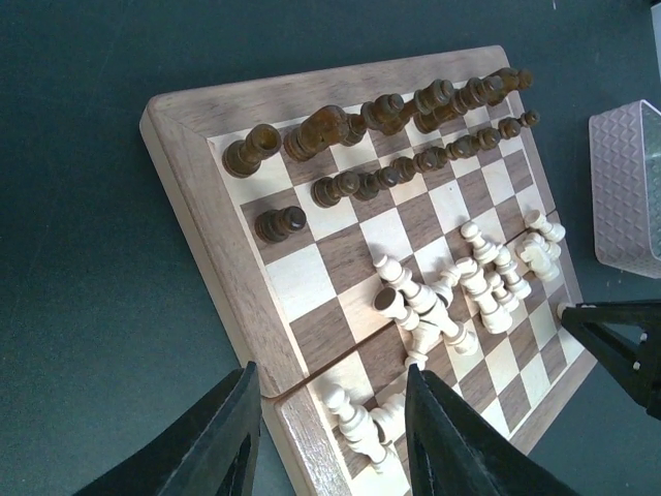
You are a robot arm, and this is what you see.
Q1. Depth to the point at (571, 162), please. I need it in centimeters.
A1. Around 42.1 cm

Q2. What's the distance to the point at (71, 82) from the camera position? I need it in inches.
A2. Around 6.9 in

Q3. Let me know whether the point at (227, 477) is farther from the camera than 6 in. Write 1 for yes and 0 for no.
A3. 0

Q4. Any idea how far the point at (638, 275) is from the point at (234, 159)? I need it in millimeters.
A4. Around 526 mm

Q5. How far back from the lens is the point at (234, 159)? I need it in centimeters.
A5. Around 17.7 cm

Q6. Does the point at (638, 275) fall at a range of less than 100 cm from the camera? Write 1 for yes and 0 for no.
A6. 1

